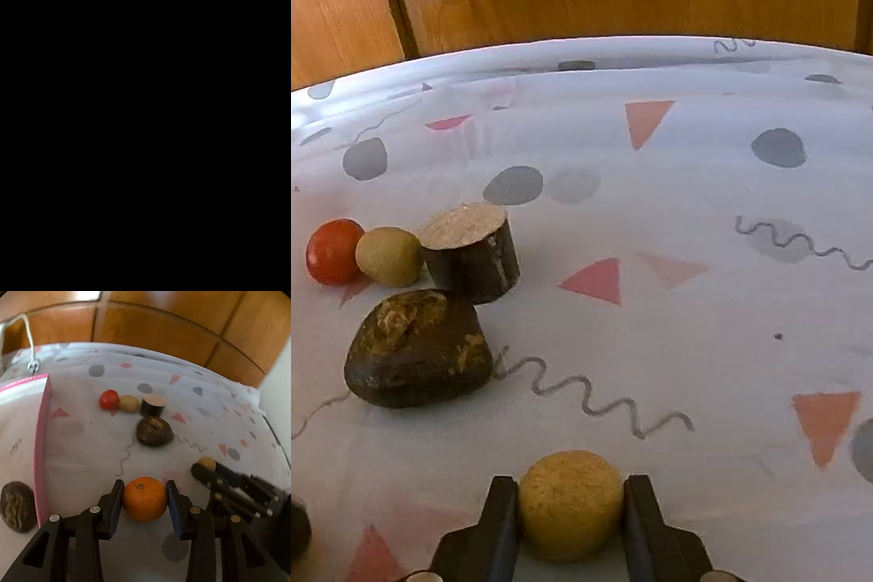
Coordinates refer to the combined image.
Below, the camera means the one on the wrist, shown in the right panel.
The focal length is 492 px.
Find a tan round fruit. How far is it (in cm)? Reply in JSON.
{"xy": [572, 515], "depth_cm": 10.4}
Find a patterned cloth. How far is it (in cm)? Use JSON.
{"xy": [860, 321], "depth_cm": 15.3}
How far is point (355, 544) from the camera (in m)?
0.121
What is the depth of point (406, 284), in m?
0.192
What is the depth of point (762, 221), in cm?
19.4
